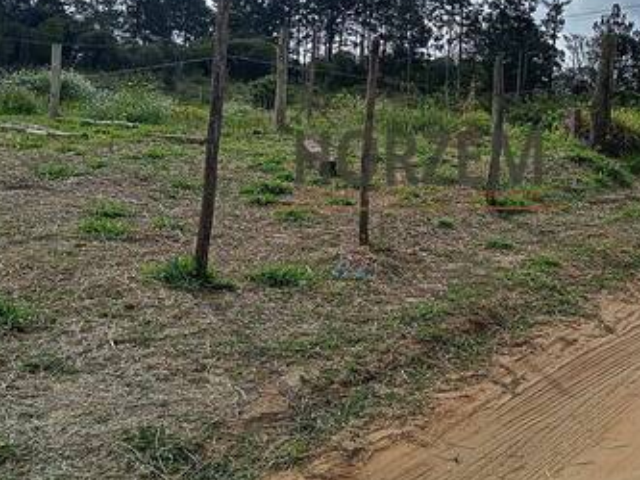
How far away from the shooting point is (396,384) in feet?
13.7

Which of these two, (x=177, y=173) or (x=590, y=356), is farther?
(x=177, y=173)

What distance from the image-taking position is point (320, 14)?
50873mm

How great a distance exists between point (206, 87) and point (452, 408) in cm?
2756

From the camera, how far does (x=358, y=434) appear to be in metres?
3.68

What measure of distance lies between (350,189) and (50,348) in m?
5.49

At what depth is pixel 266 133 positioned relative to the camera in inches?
571

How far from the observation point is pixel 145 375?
13.2 ft

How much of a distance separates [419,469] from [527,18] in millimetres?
42407

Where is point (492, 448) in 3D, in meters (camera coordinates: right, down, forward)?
(0.80, 0.95, 3.58)

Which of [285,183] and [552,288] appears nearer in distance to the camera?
[552,288]

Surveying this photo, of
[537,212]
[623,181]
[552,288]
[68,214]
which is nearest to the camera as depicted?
[552,288]

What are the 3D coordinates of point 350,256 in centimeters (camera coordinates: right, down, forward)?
(25, 12, 623)

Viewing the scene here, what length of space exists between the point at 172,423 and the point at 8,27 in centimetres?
3478

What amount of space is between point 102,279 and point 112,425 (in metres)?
1.93

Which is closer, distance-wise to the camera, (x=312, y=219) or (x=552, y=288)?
(x=552, y=288)

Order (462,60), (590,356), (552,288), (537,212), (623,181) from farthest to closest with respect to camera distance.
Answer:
1. (462,60)
2. (623,181)
3. (537,212)
4. (552,288)
5. (590,356)

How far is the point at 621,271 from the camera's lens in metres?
6.55

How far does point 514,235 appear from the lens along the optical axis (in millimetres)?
7438

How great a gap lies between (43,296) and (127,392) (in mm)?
1405

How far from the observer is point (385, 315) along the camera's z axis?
5.04 metres

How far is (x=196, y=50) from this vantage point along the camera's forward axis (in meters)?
36.9

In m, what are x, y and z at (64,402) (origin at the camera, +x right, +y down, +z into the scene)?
(-1.12, 0.71, 3.72)
